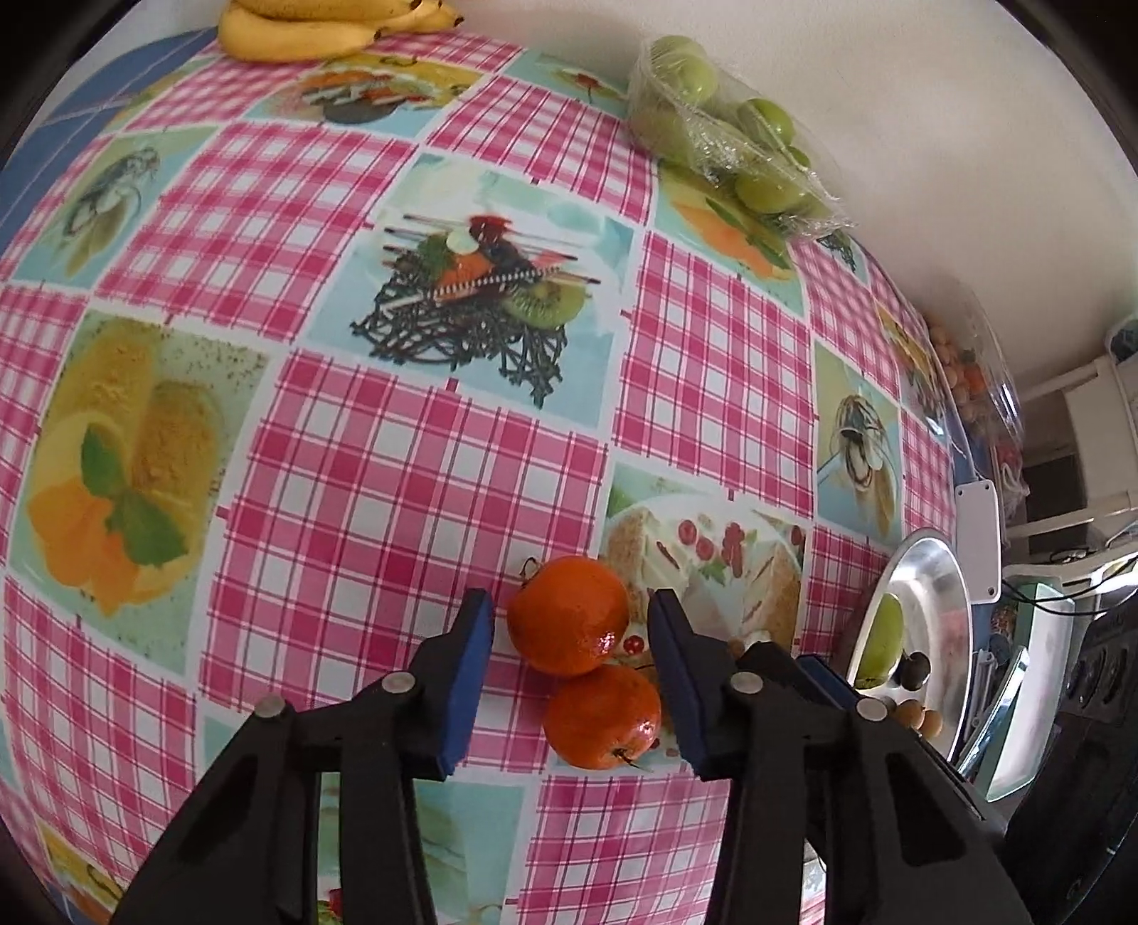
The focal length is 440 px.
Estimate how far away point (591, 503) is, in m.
0.159
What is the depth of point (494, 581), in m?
0.141
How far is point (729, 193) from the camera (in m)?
0.242
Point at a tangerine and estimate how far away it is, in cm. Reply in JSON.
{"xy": [567, 617], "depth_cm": 11.5}
